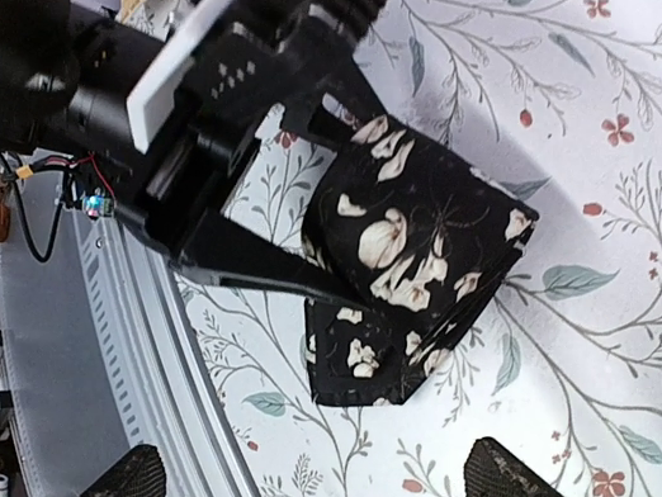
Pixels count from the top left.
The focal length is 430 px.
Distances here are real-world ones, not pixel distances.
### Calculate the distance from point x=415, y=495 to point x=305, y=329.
Approx. 10.4 centimetres.

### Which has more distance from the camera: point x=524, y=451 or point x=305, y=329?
Point x=305, y=329.

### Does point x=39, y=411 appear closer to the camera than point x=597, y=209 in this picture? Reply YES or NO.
NO.

